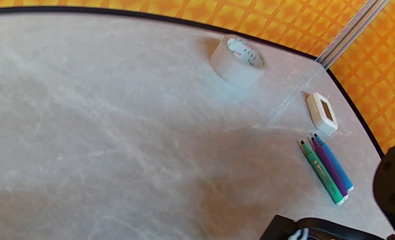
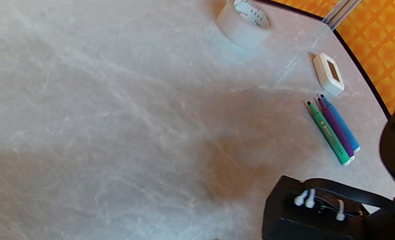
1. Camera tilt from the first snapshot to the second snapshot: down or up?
Down.
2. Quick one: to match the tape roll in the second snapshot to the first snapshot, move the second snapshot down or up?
Down.
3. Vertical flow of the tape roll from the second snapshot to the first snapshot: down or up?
Down.
